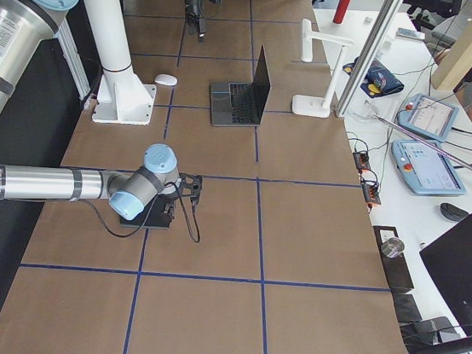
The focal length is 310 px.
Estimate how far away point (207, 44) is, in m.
1.78
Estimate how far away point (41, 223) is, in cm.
112.1
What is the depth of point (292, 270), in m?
1.03
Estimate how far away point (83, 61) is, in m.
1.32
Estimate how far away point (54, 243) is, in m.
1.08
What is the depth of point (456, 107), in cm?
161.6
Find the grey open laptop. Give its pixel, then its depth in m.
(238, 104), 1.474 m
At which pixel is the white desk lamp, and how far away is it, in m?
(306, 105), 1.454 m
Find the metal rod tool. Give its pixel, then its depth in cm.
(389, 123), 155.5 cm
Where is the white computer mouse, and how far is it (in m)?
(166, 79), 1.561 m
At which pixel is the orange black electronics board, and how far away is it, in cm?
(370, 190), 128.9 cm
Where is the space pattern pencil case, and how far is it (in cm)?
(378, 79), 172.7 cm
